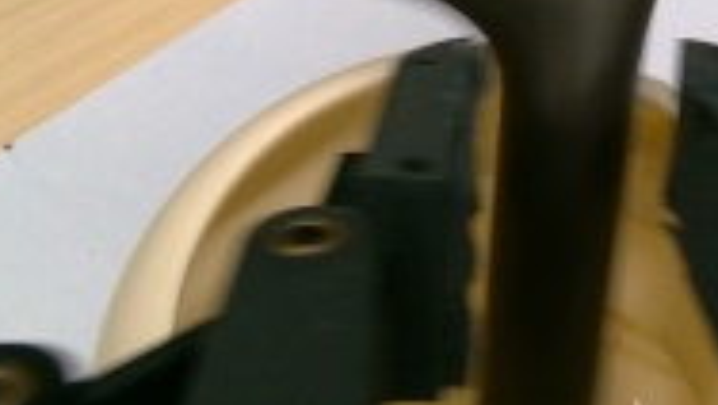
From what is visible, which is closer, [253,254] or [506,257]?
[253,254]

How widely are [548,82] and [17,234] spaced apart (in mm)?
182

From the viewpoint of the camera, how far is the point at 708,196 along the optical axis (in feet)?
0.285

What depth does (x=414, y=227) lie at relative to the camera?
8.0 cm

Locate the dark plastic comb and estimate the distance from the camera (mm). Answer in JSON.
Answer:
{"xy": [578, 36], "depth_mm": 92}

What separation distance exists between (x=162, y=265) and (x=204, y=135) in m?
0.144

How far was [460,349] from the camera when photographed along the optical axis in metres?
0.085

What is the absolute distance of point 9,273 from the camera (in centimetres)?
23.0

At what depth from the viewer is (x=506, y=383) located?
0.336ft

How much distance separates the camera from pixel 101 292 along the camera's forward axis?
22.5 centimetres

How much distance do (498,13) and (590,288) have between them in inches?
1.37

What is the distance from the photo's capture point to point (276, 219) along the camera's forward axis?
79 mm

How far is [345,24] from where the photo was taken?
274 mm

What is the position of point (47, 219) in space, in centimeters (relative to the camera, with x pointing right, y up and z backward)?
(-8.0, -0.4, -23.9)

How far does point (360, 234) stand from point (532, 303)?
3.3 cm

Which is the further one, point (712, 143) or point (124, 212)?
point (124, 212)

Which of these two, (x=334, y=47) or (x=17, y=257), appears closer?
(x=17, y=257)

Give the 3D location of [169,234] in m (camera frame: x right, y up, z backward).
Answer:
(-0.023, -0.004, -0.114)
